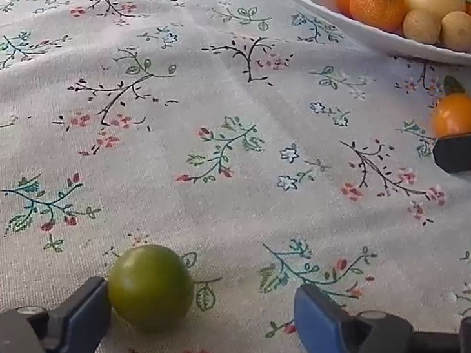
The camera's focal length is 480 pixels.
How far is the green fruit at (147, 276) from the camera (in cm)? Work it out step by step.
Real size ≈ 2.9 cm
Edge pixels: (139, 246), (161, 331)
Size in the image = √((161 - 139)² + (331 - 246)²) = 88 px
Depth = focal length · real size / size in the image = 480 · 2.9 / 88 = 15.8 cm
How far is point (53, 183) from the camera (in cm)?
20.1
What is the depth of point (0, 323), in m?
0.094
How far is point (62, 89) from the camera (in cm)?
24.4
